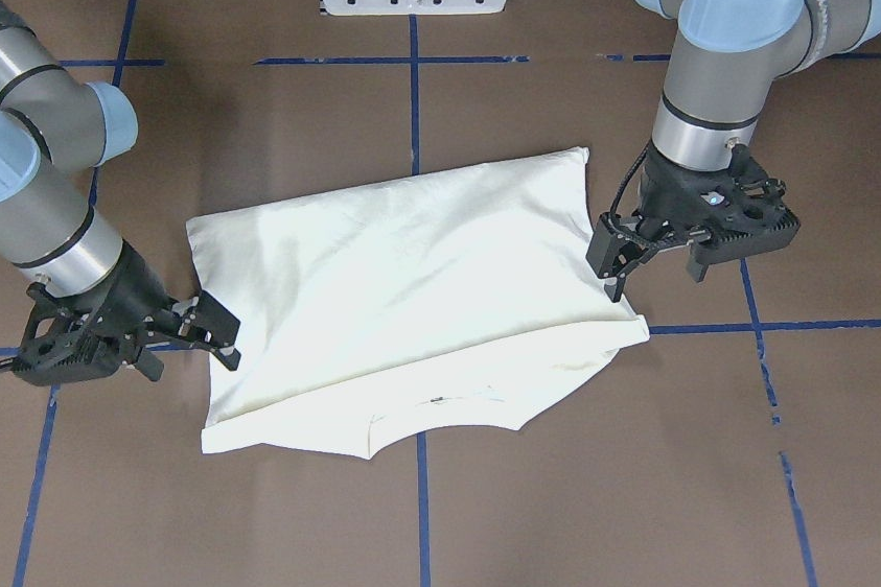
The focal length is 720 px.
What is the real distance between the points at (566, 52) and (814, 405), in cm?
55.5
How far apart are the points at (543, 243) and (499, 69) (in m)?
0.284
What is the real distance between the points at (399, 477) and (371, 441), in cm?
4.9
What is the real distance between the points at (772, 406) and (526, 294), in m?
0.305
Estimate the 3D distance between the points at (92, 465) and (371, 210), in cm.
41.0
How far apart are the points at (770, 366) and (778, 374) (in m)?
0.012
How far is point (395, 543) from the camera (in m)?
0.742
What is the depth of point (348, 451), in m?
0.772
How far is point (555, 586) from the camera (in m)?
0.728
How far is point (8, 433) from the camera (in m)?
0.770
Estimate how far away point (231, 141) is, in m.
0.929
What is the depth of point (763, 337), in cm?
85.0
